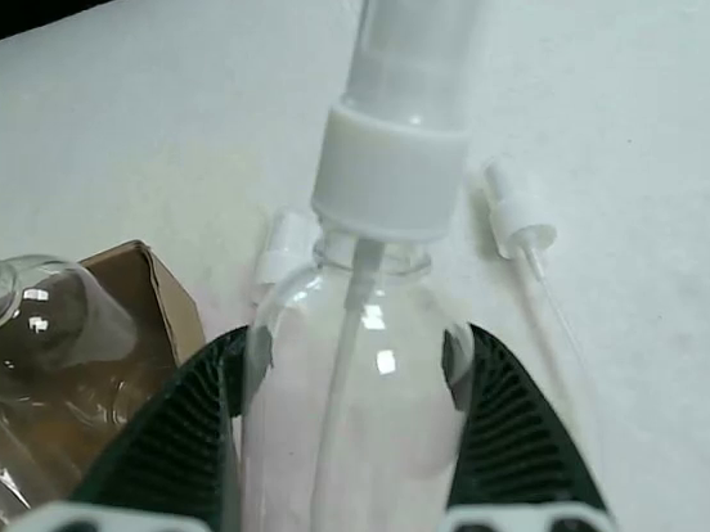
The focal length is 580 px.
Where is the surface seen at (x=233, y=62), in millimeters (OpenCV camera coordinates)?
(-73, -122, 351)

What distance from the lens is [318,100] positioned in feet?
1.062

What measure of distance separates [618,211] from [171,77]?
261 mm

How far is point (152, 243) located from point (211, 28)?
0.163 m

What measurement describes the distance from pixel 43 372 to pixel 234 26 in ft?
0.889

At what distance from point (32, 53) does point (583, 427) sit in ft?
1.296

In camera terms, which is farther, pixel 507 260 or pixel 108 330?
pixel 507 260

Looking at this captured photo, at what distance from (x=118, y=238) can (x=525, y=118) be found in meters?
0.212

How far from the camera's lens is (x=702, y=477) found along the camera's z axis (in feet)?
0.633

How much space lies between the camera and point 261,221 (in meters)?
0.283

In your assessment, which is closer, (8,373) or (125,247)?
(8,373)

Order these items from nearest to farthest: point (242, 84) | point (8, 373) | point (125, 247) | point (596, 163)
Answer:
point (8, 373) < point (125, 247) < point (596, 163) < point (242, 84)

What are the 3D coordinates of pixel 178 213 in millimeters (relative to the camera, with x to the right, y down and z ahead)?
(-89, -26, 294)

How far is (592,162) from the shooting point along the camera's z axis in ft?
0.888

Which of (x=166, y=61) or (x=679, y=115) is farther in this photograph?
(x=166, y=61)

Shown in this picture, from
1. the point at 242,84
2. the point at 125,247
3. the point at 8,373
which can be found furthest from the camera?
the point at 242,84

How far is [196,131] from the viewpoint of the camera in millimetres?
324

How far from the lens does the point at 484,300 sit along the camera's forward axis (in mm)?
241

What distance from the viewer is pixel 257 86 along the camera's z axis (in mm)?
337

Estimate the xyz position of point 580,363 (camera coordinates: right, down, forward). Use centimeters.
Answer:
(8.6, 3.7, 22.0)

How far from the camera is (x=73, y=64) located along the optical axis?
37.3cm

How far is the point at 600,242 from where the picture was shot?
246 mm

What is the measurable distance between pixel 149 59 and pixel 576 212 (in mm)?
270
